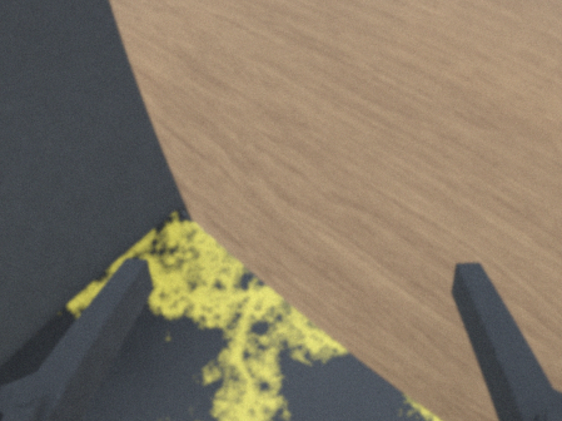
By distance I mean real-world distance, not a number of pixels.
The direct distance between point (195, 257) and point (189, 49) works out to 213 centimeters.
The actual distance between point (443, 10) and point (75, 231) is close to 266 centimeters.
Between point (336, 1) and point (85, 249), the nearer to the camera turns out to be point (85, 249).
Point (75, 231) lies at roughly 43 centimeters from the camera.
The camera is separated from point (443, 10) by 244 centimeters.
